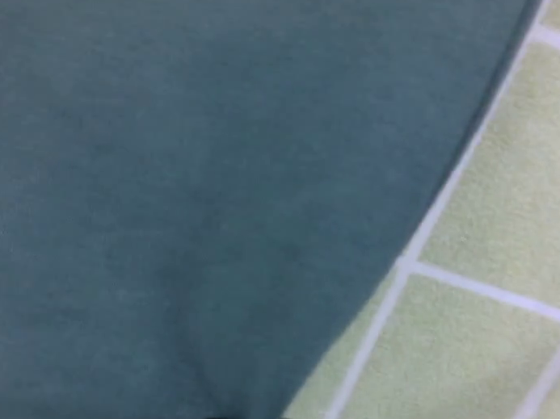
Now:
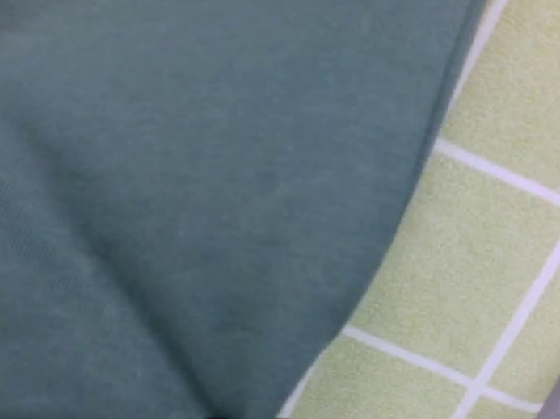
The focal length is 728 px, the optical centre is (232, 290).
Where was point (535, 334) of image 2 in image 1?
out of view
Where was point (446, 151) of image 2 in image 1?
[550, 42]
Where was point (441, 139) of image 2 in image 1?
[545, 26]
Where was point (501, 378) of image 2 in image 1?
out of view
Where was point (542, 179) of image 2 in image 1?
out of view
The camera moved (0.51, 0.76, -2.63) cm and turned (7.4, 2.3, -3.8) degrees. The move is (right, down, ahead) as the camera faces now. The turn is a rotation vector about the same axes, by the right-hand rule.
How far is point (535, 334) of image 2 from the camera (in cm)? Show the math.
Match in image 1: out of view, so can't triangulate
Estimated depth ≈ 17.3 cm
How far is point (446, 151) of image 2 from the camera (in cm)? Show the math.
Match in image 1: (550, 42)
Lens distortion: small
Without the rotation = (550, 42) rotated by (-7.4, -2.3, 3.8) degrees = (518, 165)
Parallax in x = 518 - 446 = 72 px
Pixels from centre = 518 - 232 = 286 px
Depth = (focal length · move right - pixels from centre · move ahead) / parallax = (728 · 0.51 - 286 · (-2.63)) / 72 = (371.28 - (-752.18)) / 72 = 1123.46 / 72 = 15.6 cm
